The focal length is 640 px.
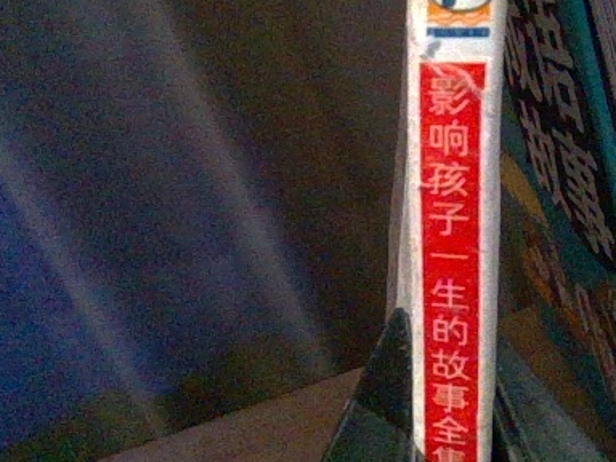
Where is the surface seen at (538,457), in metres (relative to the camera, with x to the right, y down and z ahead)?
(0.025, 0.025, 0.068)

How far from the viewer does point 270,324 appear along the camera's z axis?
51.7 centimetres

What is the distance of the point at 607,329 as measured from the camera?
20.7cm

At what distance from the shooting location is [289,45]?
0.442m

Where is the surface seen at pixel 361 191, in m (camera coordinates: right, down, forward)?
(0.041, -0.030, 0.479)

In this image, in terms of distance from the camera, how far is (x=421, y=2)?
0.063 meters

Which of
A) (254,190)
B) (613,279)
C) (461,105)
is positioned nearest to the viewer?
(461,105)

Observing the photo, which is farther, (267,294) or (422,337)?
(267,294)

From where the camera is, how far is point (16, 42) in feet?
1.453

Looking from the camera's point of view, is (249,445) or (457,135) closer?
(457,135)

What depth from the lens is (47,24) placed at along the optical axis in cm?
43.8

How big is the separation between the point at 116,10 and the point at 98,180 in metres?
0.120

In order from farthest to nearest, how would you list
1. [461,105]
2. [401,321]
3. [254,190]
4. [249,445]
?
[254,190], [249,445], [401,321], [461,105]

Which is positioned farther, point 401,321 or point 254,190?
point 254,190

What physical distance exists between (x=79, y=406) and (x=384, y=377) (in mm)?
515

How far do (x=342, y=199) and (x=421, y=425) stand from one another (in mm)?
414

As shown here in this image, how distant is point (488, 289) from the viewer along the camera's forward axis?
6.5 cm

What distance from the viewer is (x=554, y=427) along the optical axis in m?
0.071

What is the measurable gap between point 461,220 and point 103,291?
47.6cm

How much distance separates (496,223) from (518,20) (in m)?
0.141

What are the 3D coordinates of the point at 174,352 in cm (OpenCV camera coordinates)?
(-10.4, 9.5, 52.7)

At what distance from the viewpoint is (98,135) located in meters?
0.465
